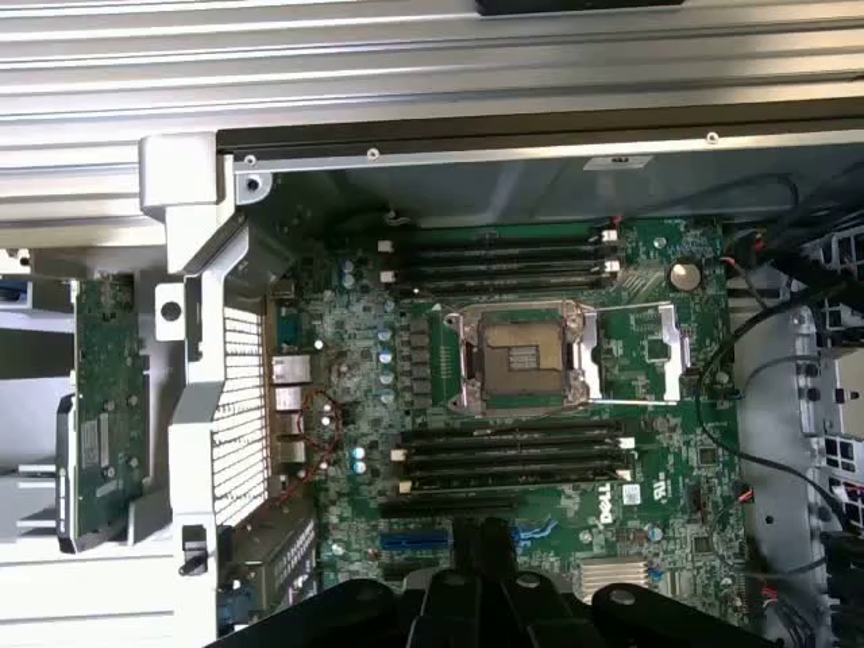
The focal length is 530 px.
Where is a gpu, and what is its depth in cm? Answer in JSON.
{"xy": [108, 392], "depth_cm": 32.0}
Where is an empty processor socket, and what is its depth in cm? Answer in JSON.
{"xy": [521, 357], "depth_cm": 35.9}
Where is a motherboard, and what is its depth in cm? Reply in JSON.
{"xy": [542, 270], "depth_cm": 36.1}
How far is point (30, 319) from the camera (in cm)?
36.8
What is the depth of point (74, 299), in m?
0.296
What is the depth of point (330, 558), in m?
0.355
